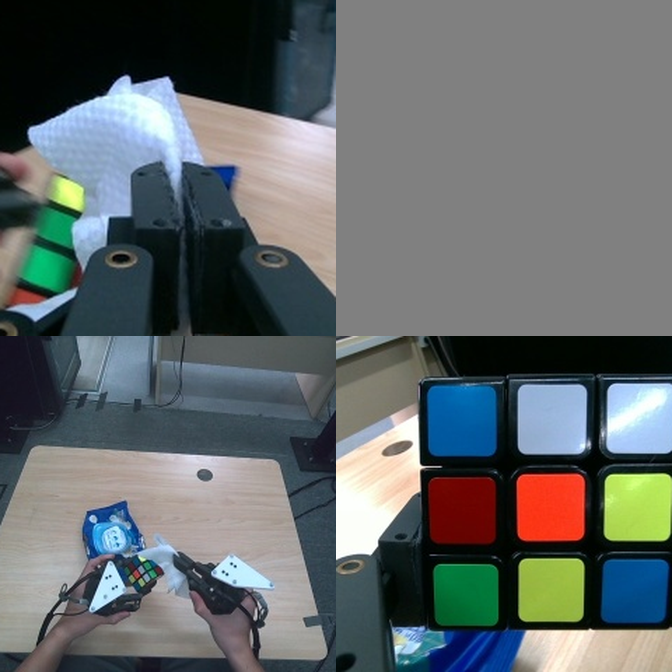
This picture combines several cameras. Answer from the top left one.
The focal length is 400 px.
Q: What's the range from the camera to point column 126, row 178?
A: 11.9 cm
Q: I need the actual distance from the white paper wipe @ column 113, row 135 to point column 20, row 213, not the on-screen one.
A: 10.2 cm
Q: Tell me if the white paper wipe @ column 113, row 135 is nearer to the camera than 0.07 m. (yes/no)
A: No
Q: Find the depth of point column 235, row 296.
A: 7.7 cm
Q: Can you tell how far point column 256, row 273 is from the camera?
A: 6.7 cm
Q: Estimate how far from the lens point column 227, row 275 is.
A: 7.8 cm
